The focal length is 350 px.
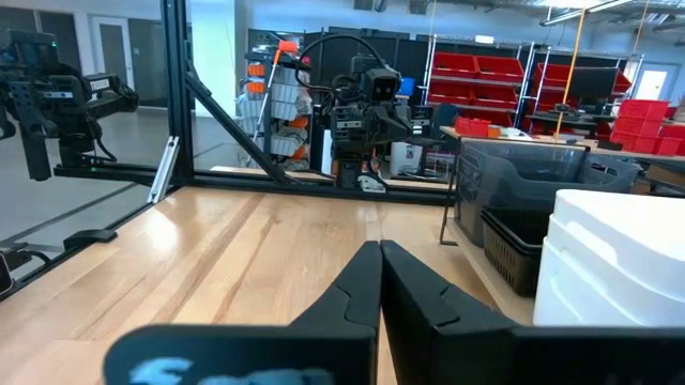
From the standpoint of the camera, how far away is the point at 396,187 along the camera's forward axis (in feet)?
2.45

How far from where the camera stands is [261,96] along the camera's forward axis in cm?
235.7

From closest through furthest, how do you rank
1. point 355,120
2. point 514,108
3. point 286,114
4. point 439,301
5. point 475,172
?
1. point 439,301
2. point 475,172
3. point 355,120
4. point 286,114
5. point 514,108

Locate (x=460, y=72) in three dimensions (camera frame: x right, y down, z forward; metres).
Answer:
(1.166, -1.212, 3.412)

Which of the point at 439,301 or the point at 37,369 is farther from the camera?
the point at 37,369

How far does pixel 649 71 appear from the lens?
4107 mm

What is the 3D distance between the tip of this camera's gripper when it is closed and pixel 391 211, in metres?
0.57

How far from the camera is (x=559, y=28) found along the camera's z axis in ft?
14.02

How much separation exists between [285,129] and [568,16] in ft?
12.99

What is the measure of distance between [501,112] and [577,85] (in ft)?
2.23

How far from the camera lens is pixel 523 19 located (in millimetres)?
4305

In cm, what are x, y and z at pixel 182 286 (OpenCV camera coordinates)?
(-18.4, 10.6, 39.2)

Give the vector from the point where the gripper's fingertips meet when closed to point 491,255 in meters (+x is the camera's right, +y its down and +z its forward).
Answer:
(0.162, 0.052, 0.289)

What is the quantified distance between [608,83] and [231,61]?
443.0 cm

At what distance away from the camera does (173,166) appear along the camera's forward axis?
69.2cm

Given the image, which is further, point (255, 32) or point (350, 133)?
point (255, 32)

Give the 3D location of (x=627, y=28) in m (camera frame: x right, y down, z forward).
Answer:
(3.461, -2.018, 4.150)

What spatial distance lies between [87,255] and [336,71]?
11.723 feet

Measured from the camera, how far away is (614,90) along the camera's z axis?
3155mm

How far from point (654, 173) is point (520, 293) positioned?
3468 mm

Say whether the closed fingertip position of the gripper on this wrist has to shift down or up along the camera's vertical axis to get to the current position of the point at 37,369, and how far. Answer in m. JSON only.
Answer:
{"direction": "down", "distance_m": 0.122}

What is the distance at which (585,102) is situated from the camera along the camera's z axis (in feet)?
10.46

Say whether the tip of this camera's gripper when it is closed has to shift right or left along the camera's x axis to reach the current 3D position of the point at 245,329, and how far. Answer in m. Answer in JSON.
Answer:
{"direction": "left", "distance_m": 0.020}

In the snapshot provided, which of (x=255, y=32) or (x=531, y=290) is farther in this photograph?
(x=255, y=32)

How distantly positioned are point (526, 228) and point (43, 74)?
2.750ft

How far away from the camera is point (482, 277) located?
387 millimetres

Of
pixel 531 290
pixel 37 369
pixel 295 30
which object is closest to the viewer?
pixel 37 369
